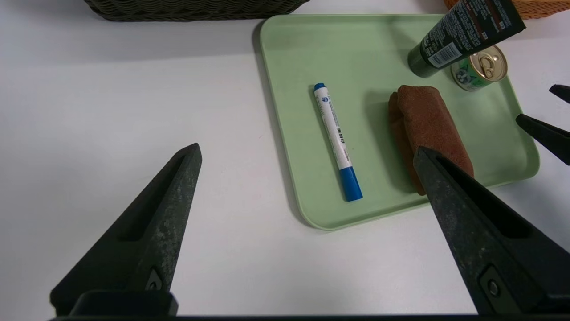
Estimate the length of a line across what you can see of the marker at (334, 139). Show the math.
Real size ≈ 14.3 cm
Opposite edges: (316, 84), (355, 200)
Apparent size = √((355 - 316)² + (200 - 84)²) = 122 px
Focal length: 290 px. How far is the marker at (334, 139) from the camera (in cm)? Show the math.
Distance from the camera = focal length · real size / apparent size = 290 · 14.3 / 122 = 34.0 cm
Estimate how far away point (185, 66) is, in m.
0.323
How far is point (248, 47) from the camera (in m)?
0.350
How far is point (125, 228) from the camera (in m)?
0.077
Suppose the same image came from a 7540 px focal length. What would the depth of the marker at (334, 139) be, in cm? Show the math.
Distance from the camera = focal length · real size / apparent size = 7540 · 14.3 / 122 = 883.8 cm
